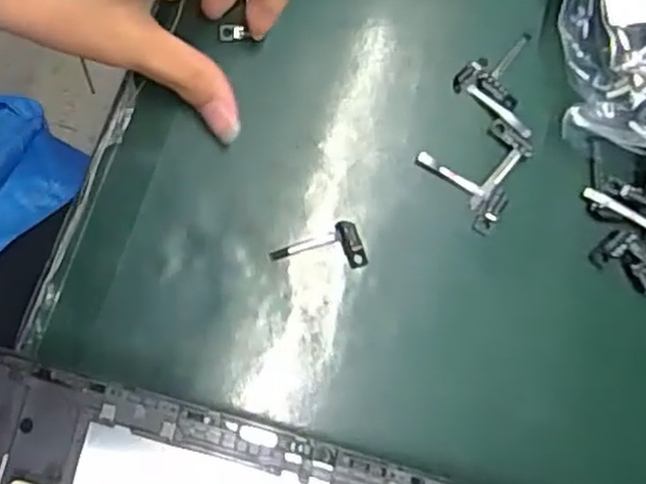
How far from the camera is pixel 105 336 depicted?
0.27 m

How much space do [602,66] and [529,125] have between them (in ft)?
0.11

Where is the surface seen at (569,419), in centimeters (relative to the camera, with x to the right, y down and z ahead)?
(8.2, 6.0, 29.9)

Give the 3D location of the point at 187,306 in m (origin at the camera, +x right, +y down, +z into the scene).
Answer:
(-0.053, 0.024, 0.279)

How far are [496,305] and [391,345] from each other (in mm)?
43

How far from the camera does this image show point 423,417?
289 mm

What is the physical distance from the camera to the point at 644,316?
311 millimetres

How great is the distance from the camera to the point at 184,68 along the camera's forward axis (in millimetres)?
269

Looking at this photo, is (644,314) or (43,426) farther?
(644,314)

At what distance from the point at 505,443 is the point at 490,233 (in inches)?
2.95

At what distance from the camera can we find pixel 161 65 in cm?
26.4

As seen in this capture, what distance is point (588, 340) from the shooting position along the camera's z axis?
0.31 metres

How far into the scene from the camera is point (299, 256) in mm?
290

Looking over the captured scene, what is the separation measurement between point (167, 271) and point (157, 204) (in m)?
0.03

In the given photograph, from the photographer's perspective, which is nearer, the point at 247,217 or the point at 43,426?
the point at 43,426

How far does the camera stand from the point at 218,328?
0.916ft

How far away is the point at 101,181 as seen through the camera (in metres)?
0.28

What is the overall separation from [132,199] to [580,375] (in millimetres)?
177

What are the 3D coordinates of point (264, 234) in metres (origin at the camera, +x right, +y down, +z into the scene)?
(-0.024, -0.004, 0.288)

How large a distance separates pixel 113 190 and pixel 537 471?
182 millimetres
